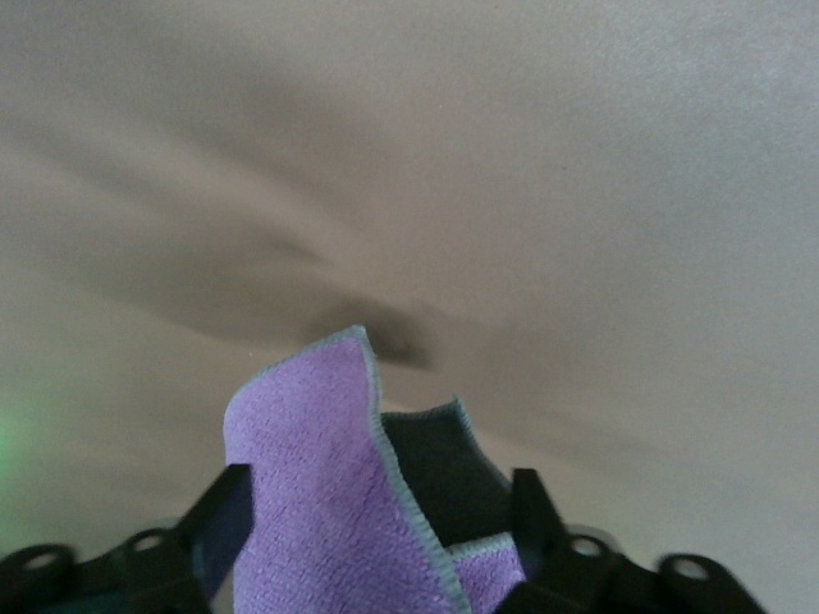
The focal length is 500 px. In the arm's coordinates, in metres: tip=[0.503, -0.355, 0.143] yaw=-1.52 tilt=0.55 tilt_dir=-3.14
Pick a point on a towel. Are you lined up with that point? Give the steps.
Towel: pixel (381, 508)
Going straight down, the gripper lands at: (384, 470)
Offset right in the image ~ 0.000 m
Offset up in the image ~ -0.005 m
Image right, in the arm's axes = (cos(yaw), sin(yaw)) = (cos(-1.52), sin(-1.52)) = (0.051, -0.999)
Image up, in the arm's axes = (-sin(yaw), cos(yaw)) = (0.999, 0.051)
Move = offset right * image right + offset up * image up = 0.000 * (0.051, -0.999) + (-0.005) * (0.999, 0.051) = (-0.005, 0.000) m
Target = tip + move = (0.503, -0.355) + (-0.005, 0.000) = (0.498, -0.355) m
Length of the move = sqrt((-0.005)**2 + 0.000**2) = 0.005 m
Lined up (within 0.02 m)? 0.005 < 0.02, so yes
